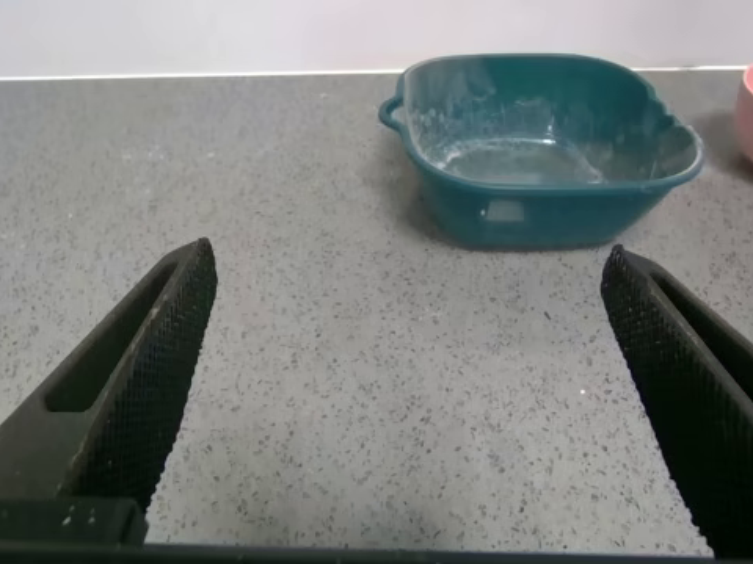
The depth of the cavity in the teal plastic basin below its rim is 72 mm.
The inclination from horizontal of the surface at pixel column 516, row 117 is 66°.
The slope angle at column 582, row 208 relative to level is 75°.
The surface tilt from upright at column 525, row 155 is 82°.
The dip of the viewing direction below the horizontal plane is 46°.
